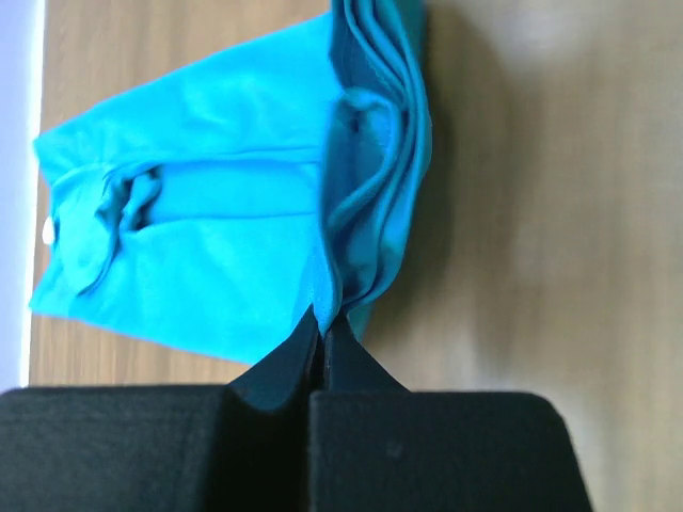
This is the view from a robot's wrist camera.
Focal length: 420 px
[request] If I'm looking through this camera, how far away is the spot at pixel <112, 91>? Use centimeters. Return JSON.
[reply] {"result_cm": 43.5}
[request] Does the spot at pixel <567, 378> lie farther from the camera than the spot at pixel <177, 352>? Return JSON.
[reply] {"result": false}
[request] In this image, which is closer: the spot at pixel <374, 197> or the spot at pixel <271, 298>? Return JSON.
[reply] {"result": "spot at pixel <374, 197>"}
[request] Depth of the spot at pixel <554, 64> from the viewer? Use centimeters. Return JSON.
[reply] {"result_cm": 19.0}
[request] Tell me the distance between the spot at pixel <177, 352> and the spot at pixel <554, 64>. Use centimeters. Return JSON.
[reply] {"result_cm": 33.5}
[request] Length of the straight line joining the spot at pixel <112, 91> and the spot at pixel <374, 197>? Use centimeters. Return JSON.
[reply] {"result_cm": 41.2}
[request] Where along the depth axis is the spot at pixel <614, 41>, counting from the camera? Use centimeters. Return JSON.
[reply] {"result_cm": 17.7}
